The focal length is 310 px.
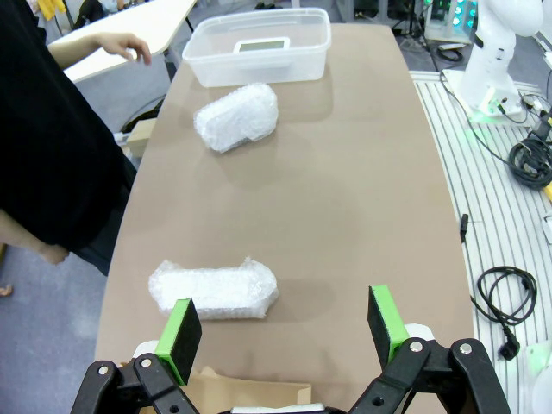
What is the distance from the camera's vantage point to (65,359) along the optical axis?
131.3 centimetres

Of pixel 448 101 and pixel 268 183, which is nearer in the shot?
pixel 268 183

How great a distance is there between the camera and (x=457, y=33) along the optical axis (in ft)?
6.895

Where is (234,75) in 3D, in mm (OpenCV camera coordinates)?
(-102, -307, 656)

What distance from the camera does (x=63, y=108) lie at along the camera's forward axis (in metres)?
0.517

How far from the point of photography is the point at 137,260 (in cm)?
50.2

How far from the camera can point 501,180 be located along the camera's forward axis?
24.99 inches

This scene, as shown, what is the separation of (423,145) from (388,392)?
56.0cm

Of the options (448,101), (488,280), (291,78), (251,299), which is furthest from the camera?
(448,101)

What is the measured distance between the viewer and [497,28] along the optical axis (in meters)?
0.533

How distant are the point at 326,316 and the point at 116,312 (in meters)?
0.343

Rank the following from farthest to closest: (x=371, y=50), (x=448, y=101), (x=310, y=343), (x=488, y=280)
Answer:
1. (x=448, y=101)
2. (x=371, y=50)
3. (x=488, y=280)
4. (x=310, y=343)

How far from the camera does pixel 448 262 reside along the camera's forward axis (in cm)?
43.4

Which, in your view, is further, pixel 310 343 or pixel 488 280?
pixel 488 280

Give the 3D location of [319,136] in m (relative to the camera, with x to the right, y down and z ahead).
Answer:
(0.076, -0.144, 0.583)

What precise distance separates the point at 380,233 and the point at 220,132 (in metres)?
0.324

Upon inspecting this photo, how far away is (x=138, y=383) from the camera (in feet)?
0.294

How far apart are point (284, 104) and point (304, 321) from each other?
0.438 metres

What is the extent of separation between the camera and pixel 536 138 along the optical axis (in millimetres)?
644

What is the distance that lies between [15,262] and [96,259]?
1.693m

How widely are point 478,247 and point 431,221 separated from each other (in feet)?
0.668

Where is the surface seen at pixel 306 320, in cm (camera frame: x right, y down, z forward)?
(3.8, 15.2, 42.4)

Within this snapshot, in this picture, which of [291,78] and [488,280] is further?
[291,78]
